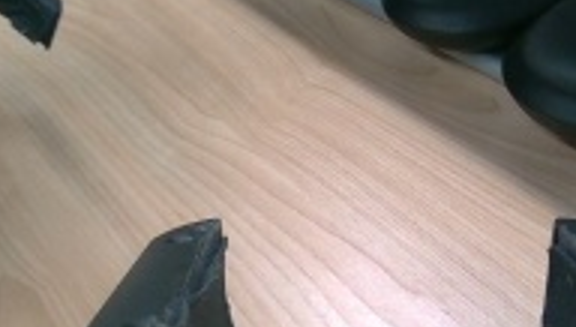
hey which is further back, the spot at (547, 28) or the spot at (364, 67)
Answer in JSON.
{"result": "spot at (364, 67)"}

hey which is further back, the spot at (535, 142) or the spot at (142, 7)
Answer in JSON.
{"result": "spot at (142, 7)"}

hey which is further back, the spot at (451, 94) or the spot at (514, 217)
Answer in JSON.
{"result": "spot at (451, 94)"}

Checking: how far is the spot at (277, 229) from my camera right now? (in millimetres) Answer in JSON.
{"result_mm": 284}

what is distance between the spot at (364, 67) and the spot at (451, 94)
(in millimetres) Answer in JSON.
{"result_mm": 53}

